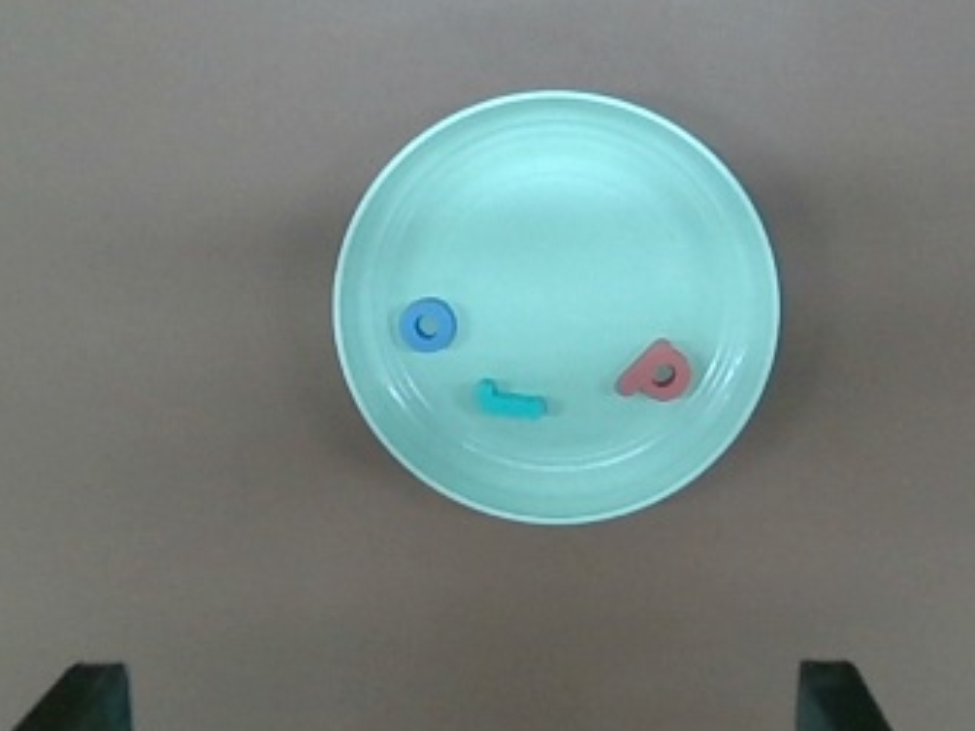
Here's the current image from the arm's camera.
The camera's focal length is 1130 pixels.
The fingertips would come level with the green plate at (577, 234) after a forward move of fourteen inches.
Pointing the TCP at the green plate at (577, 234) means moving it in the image up.
